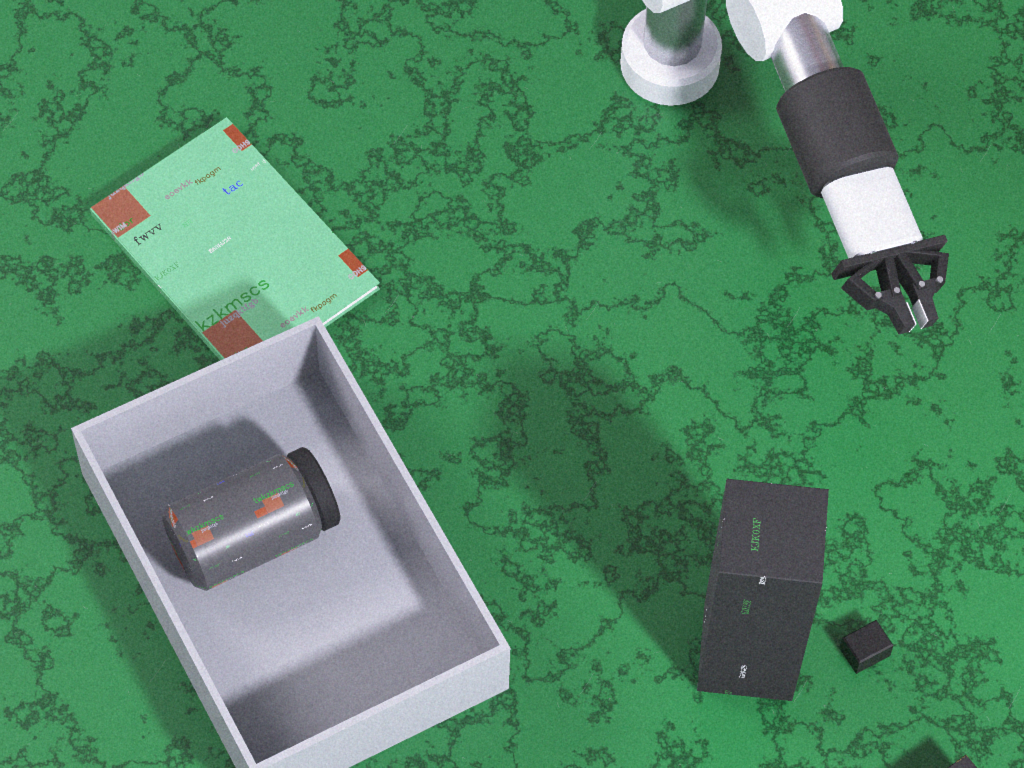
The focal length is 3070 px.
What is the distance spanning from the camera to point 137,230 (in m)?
2.372

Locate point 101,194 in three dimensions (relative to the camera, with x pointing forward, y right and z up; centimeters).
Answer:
(239.9, -32.1, 14.8)

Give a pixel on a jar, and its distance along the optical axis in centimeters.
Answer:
(250, 518), 219.5 centimeters

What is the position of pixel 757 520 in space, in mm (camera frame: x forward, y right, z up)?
(2045, 164, -91)

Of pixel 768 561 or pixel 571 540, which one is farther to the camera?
pixel 571 540

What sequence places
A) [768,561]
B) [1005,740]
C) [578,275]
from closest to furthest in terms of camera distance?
[768,561] < [1005,740] < [578,275]

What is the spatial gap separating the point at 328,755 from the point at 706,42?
2.193ft

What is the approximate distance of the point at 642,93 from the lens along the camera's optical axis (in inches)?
96.05

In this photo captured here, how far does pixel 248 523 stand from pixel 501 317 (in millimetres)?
284

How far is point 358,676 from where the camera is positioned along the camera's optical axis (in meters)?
2.209

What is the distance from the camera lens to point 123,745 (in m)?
2.185

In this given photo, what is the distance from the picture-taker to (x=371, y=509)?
2.272m

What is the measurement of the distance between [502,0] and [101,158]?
1.153 feet

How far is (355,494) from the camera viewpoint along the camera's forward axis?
227.7cm

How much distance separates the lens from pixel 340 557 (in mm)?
2253

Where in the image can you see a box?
(762, 588)

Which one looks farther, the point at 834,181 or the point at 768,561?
the point at 834,181

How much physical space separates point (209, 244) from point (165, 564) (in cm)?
26.9

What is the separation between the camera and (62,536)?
2261 millimetres
